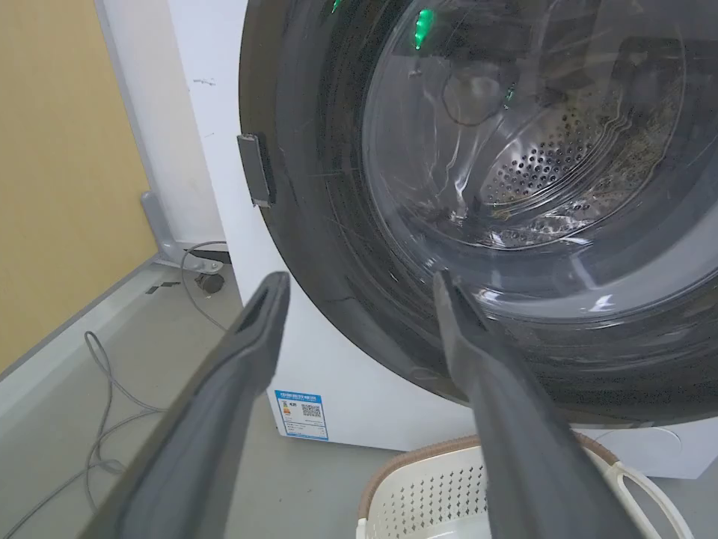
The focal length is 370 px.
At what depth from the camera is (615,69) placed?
28.4 centimetres

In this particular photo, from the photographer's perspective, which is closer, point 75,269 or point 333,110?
point 333,110

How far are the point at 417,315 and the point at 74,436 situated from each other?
684mm

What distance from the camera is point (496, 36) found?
280 mm

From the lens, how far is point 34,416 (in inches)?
27.52

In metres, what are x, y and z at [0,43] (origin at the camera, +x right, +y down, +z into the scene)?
(-0.633, -0.397, 0.607)

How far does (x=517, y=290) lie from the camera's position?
1.241 ft

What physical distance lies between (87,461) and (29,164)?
55.9cm

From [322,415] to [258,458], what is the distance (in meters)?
0.156

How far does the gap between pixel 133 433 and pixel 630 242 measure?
2.619 feet

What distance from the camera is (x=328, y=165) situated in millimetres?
320

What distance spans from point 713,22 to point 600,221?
0.175m

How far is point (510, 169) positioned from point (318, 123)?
0.188 metres

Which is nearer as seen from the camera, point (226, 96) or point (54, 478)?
point (226, 96)

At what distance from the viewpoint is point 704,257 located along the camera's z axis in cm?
31.8

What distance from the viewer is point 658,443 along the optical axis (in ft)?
1.456

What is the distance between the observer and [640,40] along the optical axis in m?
0.265

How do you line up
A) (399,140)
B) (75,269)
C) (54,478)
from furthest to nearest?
(75,269) → (54,478) → (399,140)

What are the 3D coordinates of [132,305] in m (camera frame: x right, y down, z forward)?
(-0.606, 0.097, 0.987)

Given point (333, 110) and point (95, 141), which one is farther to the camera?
point (95, 141)

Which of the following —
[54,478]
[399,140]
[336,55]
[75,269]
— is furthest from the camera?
[75,269]

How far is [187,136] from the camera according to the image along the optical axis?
914mm

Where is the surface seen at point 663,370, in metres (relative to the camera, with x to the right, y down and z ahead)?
(0.285, 0.096, 0.327)
